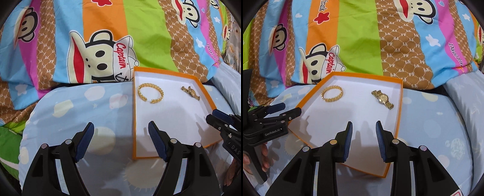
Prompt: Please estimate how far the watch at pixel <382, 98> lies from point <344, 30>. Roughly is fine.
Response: 269 millimeters

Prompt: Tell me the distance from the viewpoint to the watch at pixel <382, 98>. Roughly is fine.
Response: 199 millimeters

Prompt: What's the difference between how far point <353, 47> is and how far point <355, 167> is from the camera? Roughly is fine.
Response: 153 millimeters

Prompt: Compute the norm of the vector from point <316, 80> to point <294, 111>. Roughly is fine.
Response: 189 millimeters

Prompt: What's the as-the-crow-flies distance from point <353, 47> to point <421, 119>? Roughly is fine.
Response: 278 millimeters

